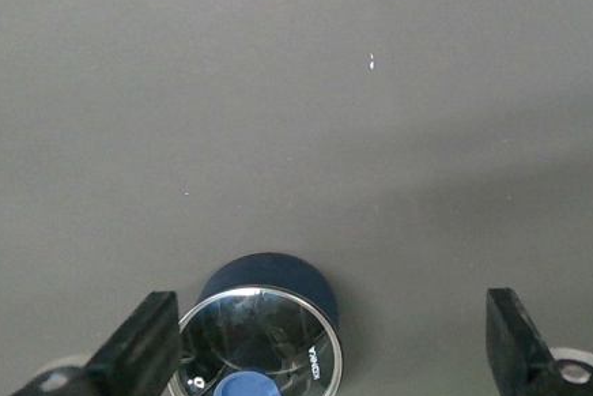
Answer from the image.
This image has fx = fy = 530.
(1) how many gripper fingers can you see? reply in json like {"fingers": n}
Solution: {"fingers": 2}
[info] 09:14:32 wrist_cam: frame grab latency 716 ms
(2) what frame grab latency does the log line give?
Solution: the log gives a frame grab latency of 716 ms.
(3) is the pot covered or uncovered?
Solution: it's covered with a see-through lid.
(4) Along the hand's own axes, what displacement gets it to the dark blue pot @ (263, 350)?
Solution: The dark blue pot @ (263, 350) is 9.1 cm left, 18.6 cm down and 32.9 cm forward.
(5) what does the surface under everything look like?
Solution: it's a plain grey surface with a few small white specks on it.
